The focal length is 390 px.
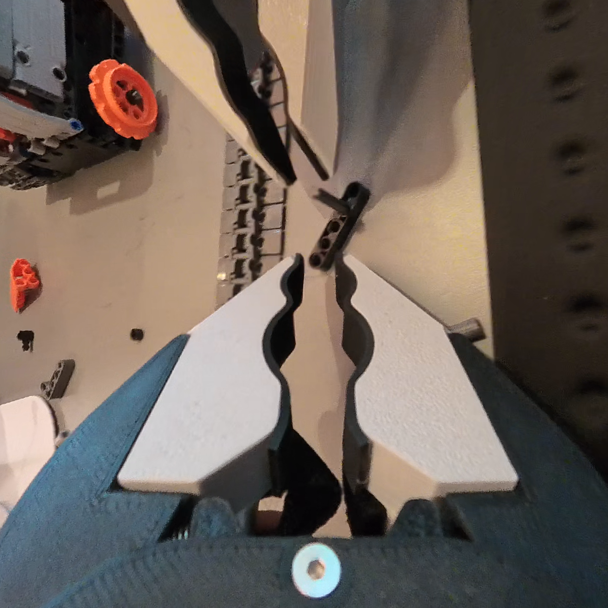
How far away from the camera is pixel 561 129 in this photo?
0.106 metres

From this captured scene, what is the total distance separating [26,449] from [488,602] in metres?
0.334

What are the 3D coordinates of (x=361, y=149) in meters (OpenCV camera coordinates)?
(0.025, -0.066, 0.163)

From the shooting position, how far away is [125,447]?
7.0 cm

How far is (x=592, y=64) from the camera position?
10.3 cm

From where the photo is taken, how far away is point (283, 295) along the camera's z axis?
10.8 cm

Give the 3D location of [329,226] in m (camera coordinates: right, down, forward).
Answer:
(0.011, -0.032, 0.162)

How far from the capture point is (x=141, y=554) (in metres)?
0.052

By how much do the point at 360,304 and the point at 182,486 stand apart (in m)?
0.060

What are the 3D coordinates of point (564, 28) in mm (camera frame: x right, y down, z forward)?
(75, -79, 107)

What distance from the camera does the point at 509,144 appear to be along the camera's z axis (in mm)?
116

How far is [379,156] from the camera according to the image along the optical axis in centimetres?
15.9

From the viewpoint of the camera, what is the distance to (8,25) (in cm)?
19.3

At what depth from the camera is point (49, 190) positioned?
30.7 cm

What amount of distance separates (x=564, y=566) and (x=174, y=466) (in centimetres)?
5.9
